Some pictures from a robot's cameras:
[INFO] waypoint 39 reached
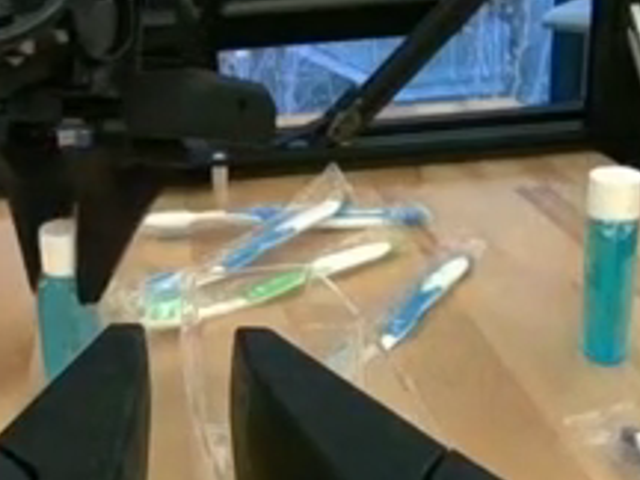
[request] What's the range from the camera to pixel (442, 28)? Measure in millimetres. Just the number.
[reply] 757
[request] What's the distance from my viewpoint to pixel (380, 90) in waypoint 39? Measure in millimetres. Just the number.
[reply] 766
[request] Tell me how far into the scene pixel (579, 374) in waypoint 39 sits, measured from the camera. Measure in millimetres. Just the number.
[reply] 493
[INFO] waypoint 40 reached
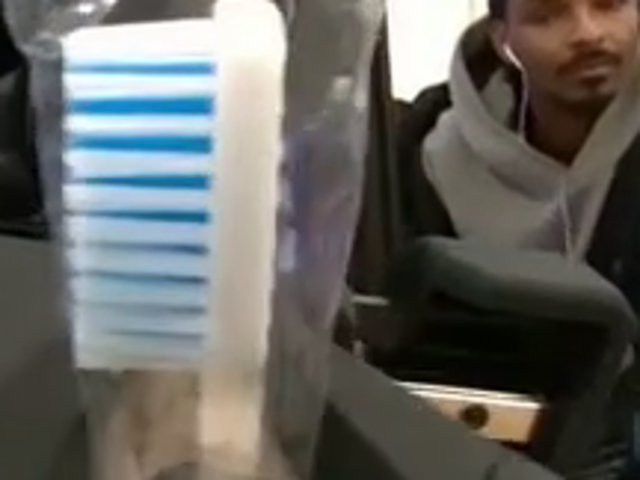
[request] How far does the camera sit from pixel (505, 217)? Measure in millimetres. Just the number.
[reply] 980
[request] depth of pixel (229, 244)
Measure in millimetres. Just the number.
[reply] 72
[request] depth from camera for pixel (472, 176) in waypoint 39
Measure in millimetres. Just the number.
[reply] 765
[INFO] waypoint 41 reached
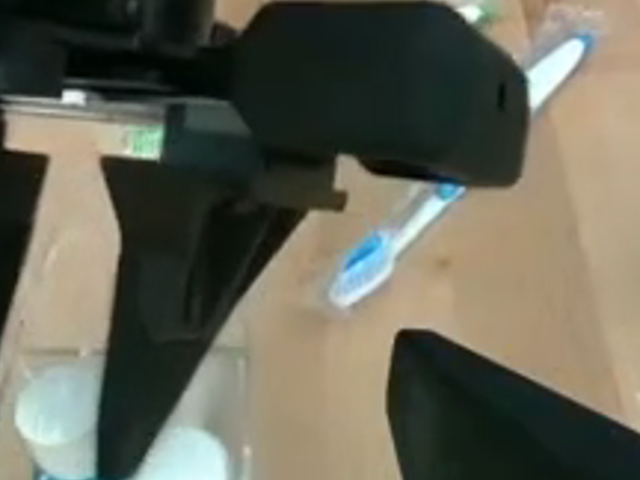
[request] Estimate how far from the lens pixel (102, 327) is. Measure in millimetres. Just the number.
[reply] 361
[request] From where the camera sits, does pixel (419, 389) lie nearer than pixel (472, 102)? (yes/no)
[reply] Yes
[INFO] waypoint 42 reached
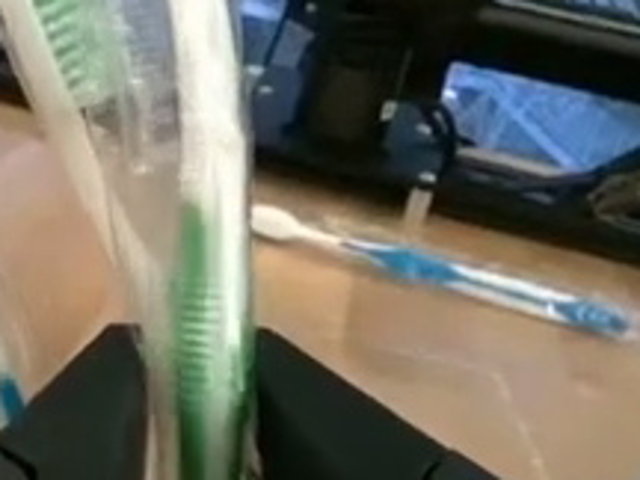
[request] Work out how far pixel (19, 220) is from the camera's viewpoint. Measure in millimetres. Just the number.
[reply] 429
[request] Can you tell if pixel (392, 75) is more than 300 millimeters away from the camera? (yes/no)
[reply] Yes
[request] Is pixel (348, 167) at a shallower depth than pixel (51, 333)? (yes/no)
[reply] No
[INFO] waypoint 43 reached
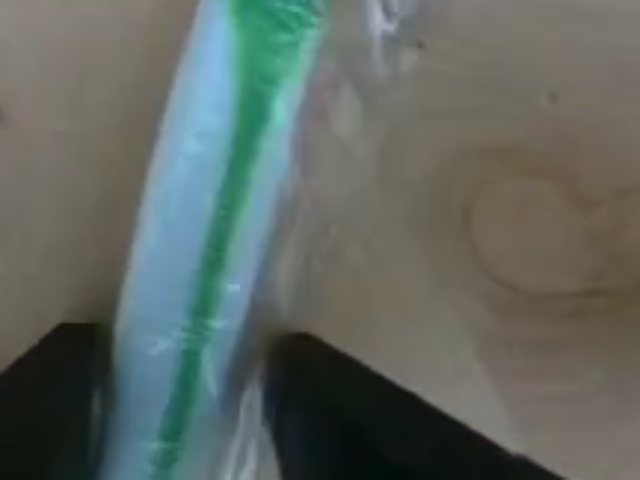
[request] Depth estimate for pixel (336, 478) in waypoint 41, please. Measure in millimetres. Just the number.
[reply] 322
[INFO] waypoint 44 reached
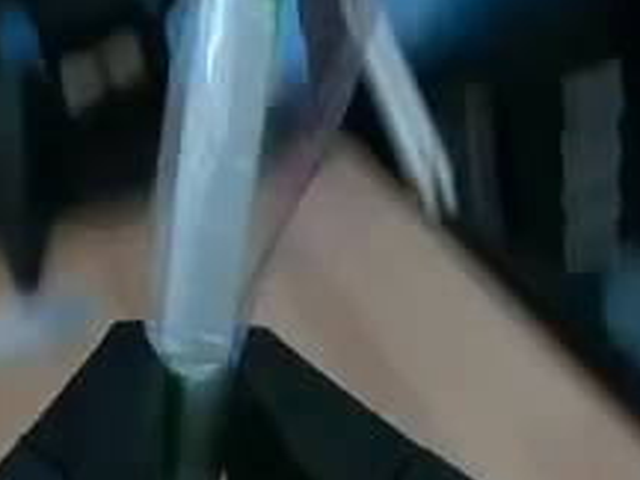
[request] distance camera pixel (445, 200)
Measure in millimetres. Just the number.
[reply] 614
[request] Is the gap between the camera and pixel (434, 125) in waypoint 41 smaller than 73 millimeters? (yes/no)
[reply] No
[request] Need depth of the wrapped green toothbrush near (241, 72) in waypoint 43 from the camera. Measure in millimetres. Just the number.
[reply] 81
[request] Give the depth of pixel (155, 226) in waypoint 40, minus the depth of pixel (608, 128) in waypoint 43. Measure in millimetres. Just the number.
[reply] -20
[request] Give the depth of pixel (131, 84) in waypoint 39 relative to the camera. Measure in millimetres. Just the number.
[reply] 378
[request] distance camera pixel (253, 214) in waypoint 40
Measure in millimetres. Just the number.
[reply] 72
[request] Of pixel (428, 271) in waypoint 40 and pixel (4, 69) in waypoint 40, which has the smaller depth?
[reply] pixel (428, 271) in waypoint 40
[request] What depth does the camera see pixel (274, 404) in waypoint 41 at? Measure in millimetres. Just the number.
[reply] 339
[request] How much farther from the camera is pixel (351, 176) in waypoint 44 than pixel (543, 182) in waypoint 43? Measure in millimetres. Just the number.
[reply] 570
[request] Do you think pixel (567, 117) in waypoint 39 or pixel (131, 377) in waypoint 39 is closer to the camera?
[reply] pixel (131, 377) in waypoint 39
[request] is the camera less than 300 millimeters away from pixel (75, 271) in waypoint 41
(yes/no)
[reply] No
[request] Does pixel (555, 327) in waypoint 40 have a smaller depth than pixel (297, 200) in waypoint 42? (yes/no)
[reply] Yes
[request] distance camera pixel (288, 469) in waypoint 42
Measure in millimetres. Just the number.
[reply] 85
